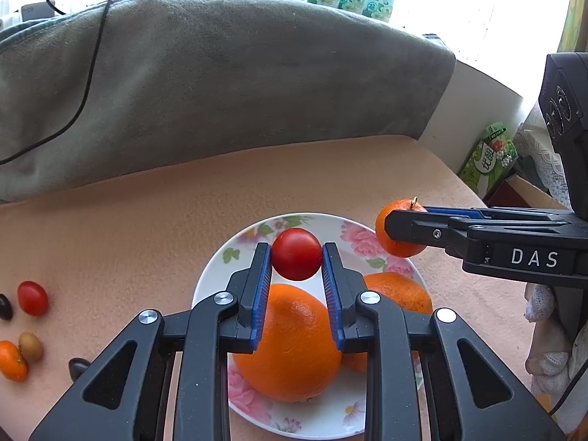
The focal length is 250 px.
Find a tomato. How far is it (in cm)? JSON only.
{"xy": [296, 254], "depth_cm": 11.1}
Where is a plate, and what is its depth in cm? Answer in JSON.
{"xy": [220, 274], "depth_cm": 16.9}
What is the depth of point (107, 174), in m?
0.210
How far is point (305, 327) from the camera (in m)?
0.116
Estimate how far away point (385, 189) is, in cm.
31.2
